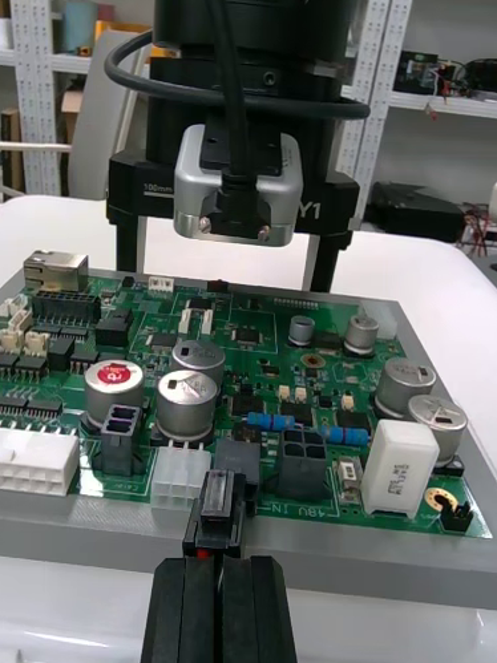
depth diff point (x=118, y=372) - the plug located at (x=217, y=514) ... 0.050 m
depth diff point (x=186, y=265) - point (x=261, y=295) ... 0.382 m
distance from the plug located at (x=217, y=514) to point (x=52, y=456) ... 0.050 m
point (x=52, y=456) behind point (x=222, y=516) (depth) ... 0.022 m
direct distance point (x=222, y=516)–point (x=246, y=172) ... 0.094 m
